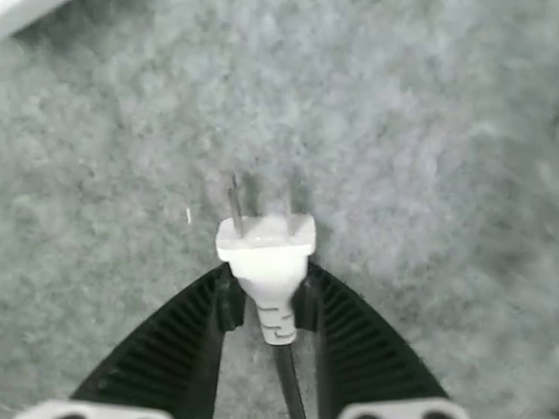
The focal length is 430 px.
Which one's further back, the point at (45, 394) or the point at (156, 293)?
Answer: The point at (45, 394)
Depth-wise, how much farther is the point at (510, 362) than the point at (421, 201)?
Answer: Approx. 23 millimetres
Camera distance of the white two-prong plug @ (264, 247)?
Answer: Approx. 106 millimetres
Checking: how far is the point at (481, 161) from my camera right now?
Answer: Approx. 101 millimetres
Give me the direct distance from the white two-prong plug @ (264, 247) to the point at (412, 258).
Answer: Approx. 40 millimetres
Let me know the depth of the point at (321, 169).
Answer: Approx. 104 millimetres
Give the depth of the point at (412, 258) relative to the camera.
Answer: Approx. 114 millimetres
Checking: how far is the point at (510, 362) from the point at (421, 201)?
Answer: Approx. 63 millimetres
